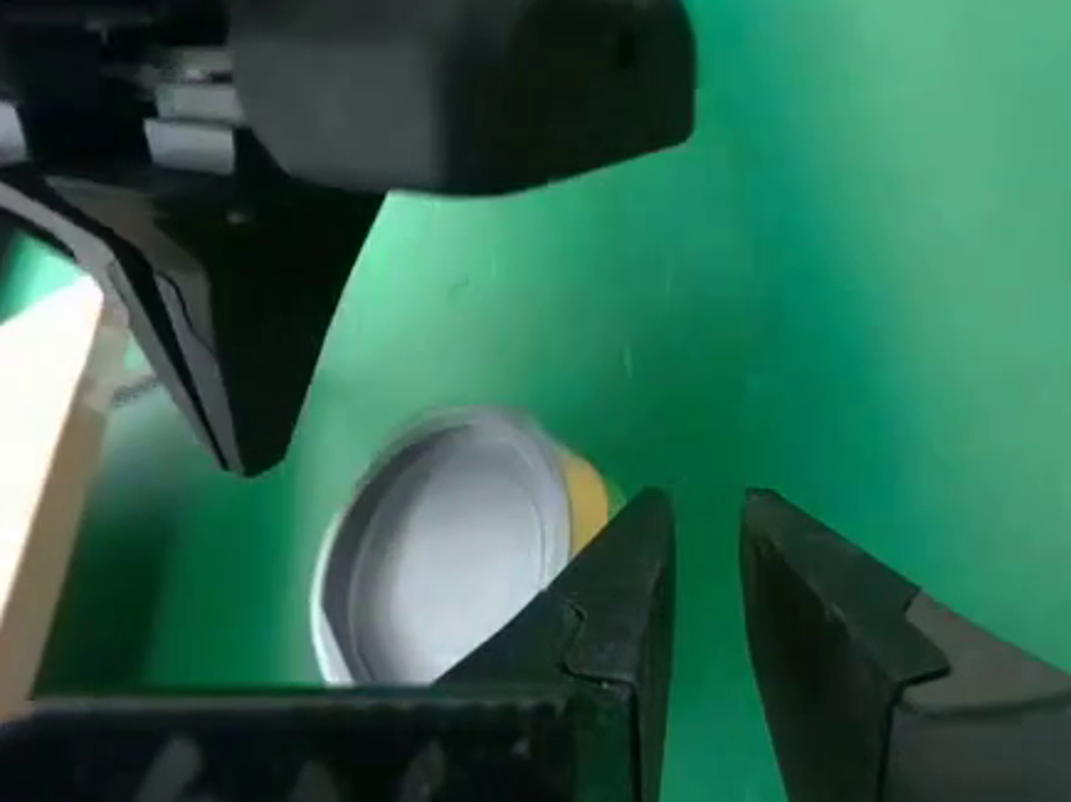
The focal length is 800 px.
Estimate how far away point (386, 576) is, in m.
0.158
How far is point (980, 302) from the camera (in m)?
0.156
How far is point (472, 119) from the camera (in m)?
0.080
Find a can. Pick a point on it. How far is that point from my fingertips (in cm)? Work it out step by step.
Where the fingertips would meet: pixel (708, 522), depth ≈ 11.0 cm
Can: pixel (475, 509), depth ≈ 15.5 cm
Ahead = object depth − fingertip depth = 15.5 − 11.0 = 4.5 cm
Right of the fingertips ≈ -4.1 cm
Down from the fingertips ≈ 0.5 cm
Distance = √(ahead² + right² + down²) = √(4.5² + (-4.1)² + 0.5²) = 6.1 cm
